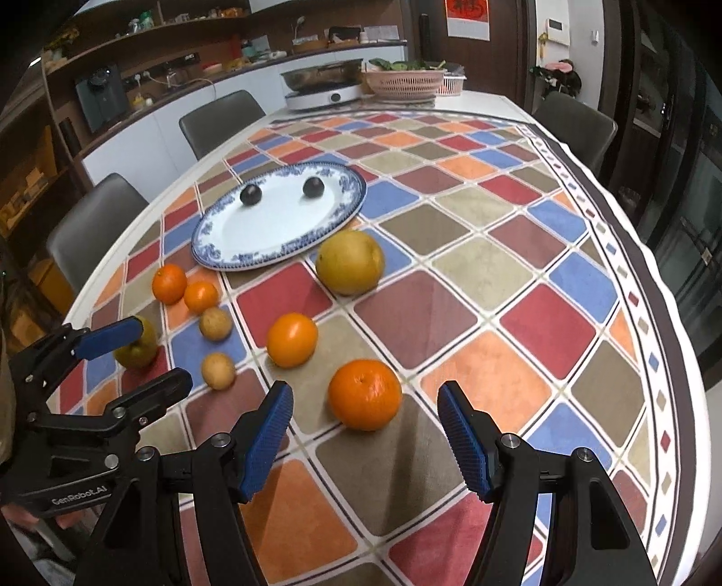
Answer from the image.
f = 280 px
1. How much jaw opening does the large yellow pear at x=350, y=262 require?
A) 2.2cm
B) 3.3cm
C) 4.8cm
C
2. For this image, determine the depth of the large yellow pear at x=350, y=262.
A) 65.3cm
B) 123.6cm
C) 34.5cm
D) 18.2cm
D
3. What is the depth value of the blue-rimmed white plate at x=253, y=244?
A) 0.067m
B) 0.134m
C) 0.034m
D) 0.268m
D
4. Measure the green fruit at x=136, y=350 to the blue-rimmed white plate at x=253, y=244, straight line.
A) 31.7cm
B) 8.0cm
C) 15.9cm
C
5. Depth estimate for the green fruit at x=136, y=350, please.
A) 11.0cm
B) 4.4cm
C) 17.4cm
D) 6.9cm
C
